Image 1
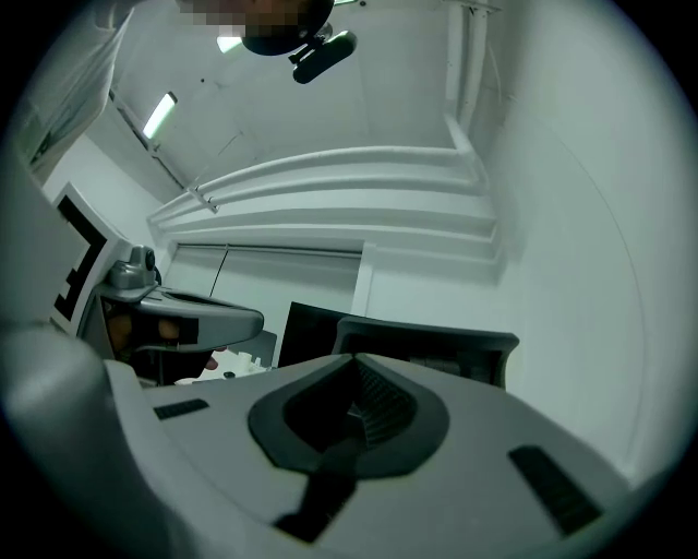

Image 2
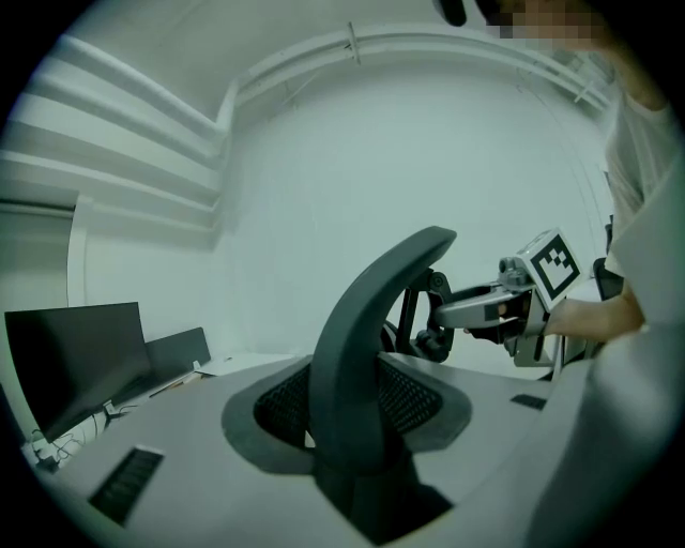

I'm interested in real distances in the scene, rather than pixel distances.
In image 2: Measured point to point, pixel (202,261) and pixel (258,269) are 0.48 metres apart.
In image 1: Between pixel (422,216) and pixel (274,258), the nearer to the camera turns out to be pixel (422,216).
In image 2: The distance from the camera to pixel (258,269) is 1.10 metres.
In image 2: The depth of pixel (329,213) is 0.98 metres.
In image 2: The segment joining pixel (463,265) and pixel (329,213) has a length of 0.86 metres.
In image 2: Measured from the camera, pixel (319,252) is 1.00 metres away.
